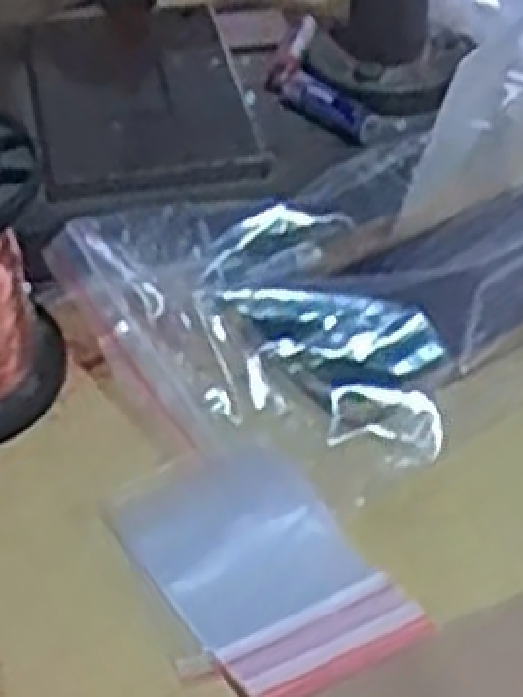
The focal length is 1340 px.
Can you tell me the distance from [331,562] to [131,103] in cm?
26.6

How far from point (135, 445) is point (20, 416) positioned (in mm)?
45

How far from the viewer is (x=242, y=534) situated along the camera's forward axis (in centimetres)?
43.1

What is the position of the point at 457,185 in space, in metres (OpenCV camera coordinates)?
(0.079, -0.065, 0.558)

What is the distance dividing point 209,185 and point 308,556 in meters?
0.187

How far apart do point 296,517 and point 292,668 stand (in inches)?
2.49

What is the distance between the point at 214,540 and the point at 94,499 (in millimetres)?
45

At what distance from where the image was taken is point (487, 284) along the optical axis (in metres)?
0.507

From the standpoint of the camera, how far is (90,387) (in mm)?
501

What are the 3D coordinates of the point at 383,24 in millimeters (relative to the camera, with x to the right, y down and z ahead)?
(54, -141, 617)

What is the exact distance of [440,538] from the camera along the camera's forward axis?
0.433 meters

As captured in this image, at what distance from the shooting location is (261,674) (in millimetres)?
383

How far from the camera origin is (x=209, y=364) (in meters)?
0.481

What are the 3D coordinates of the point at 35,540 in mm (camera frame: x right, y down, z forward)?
(-74, 63, 437)

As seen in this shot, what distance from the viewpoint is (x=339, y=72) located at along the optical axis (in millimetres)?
607

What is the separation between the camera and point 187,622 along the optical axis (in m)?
0.404

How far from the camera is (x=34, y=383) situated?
1.610 ft

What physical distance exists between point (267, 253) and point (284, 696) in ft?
0.682
